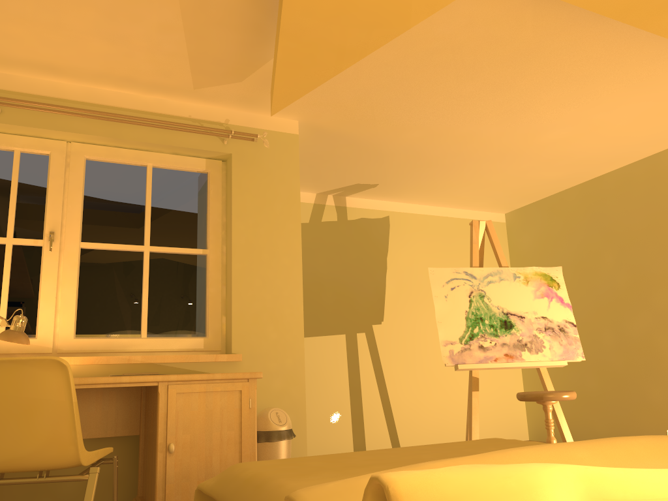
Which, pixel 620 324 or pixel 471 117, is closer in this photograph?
pixel 471 117

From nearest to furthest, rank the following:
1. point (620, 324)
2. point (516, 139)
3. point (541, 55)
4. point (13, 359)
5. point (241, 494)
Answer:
point (241, 494), point (13, 359), point (541, 55), point (516, 139), point (620, 324)

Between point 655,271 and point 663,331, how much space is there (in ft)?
1.60

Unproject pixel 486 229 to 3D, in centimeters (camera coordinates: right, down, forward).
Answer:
(118, -16, 446)

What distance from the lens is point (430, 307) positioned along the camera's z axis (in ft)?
18.8

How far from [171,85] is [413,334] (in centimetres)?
330

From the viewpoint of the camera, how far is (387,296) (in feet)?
18.2

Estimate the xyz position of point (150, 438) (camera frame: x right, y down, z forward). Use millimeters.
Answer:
(-895, 917, 2819)

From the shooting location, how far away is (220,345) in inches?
138

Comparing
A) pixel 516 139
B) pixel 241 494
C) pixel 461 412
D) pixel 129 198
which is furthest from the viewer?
pixel 461 412

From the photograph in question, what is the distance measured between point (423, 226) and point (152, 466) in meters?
3.87

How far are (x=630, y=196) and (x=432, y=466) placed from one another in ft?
14.9

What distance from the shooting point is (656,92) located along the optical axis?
3.73 meters

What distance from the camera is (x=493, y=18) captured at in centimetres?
289

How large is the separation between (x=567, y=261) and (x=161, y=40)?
4.24 metres

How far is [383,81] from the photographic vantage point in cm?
346

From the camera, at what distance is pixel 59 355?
10.3 feet

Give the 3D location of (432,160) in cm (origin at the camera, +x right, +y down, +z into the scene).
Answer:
(81, -74, 475)

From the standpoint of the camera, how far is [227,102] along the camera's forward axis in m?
3.65

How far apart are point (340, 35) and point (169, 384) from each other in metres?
1.72

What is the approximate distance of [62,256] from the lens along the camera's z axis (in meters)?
3.27

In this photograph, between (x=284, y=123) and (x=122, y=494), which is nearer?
(x=122, y=494)

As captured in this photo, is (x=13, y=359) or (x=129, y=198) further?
(x=129, y=198)
